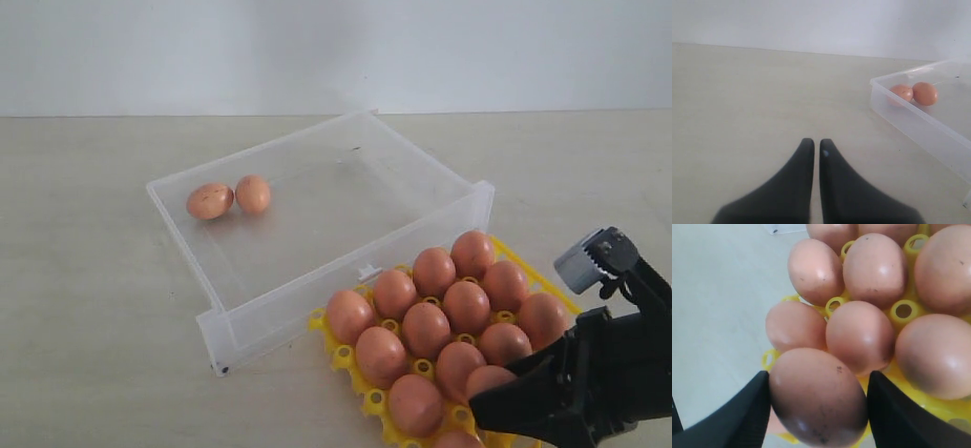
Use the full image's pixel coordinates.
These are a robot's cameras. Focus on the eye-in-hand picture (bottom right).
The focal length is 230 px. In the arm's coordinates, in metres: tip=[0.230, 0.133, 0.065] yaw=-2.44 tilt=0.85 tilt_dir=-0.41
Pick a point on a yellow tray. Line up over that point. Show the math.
Yellow tray: pixel (938, 410)
Going straight down, the gripper lands at: (820, 393)
Error right in the image ≈ 0.054 m
Error up in the image ≈ -0.006 m
Image right, in the arm's axes = (cos(yaw), sin(yaw)) = (cos(-2.44), sin(-2.44)) = (-0.764, -0.645)
Image up, in the arm's axes = (-sin(yaw), cos(yaw)) = (0.645, -0.764)
Move = error right · image right + error up · image up = 0.054 · (-0.764, -0.645) + (-0.006) · (0.645, -0.764) = (-0.045, -0.030) m
Goal = tip + move = (0.230, 0.133) + (-0.045, -0.030) = (0.185, 0.103) m
Distance to move = √((-0.045)² + (-0.030)²) = 0.054 m
Already lined up (within 0.02 m)? 0.054 ≥ 0.02, so no
